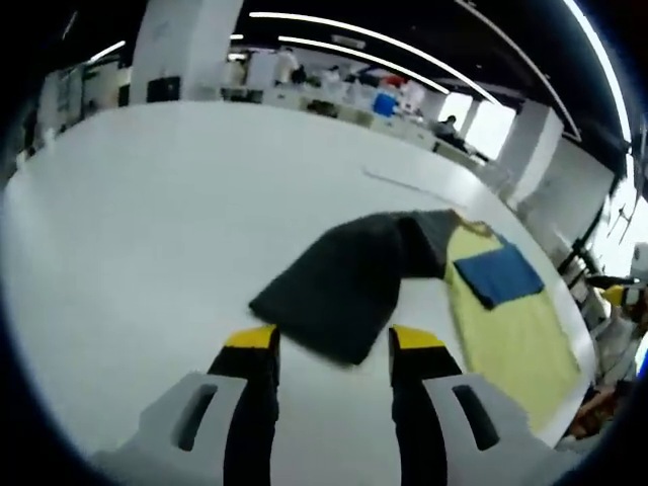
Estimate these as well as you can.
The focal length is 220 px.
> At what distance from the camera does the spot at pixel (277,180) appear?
30.1 cm
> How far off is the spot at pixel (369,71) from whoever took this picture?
493.5 cm
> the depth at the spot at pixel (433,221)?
33.3 cm
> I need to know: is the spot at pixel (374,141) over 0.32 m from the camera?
yes
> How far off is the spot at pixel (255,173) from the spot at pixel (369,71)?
684.4 cm
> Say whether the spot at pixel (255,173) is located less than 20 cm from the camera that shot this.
no
